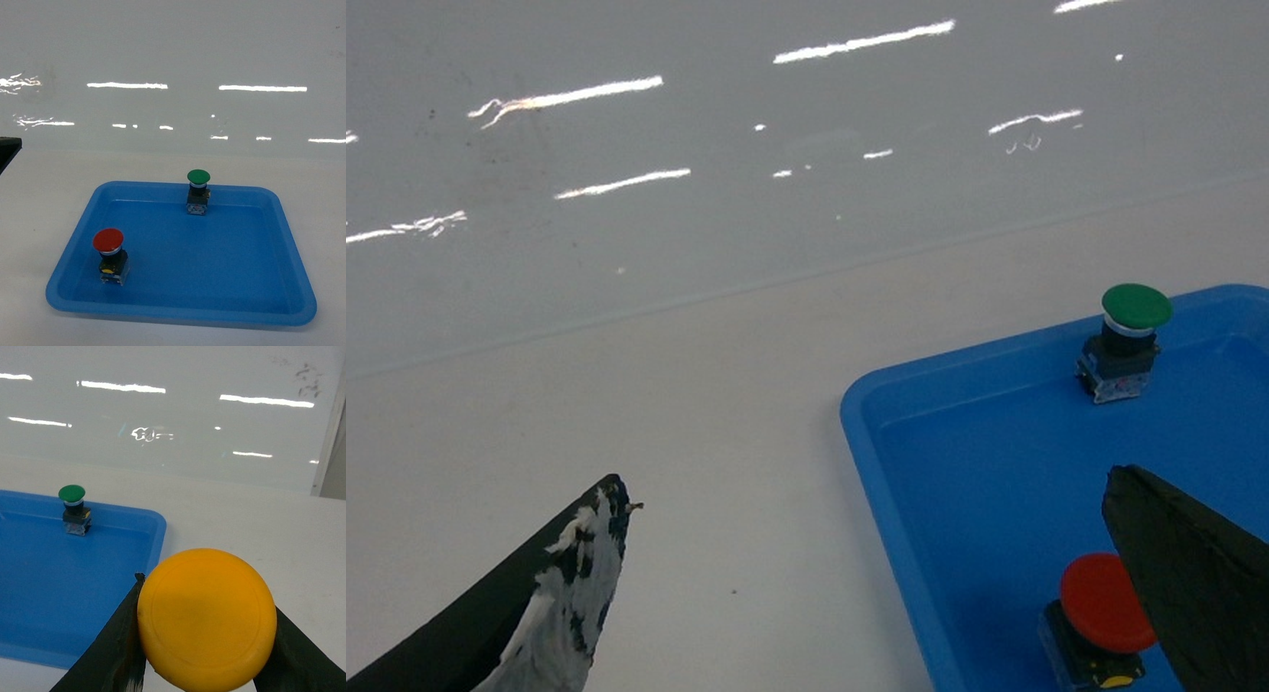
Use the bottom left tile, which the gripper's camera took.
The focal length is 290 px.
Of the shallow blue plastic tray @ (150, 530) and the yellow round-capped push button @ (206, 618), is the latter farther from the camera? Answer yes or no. no
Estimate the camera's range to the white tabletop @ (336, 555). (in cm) 47cm
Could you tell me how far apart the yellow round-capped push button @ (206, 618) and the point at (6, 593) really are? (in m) 0.37m
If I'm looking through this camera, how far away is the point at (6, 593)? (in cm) 36cm
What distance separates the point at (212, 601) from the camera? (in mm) 75mm
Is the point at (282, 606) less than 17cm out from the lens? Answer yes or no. no
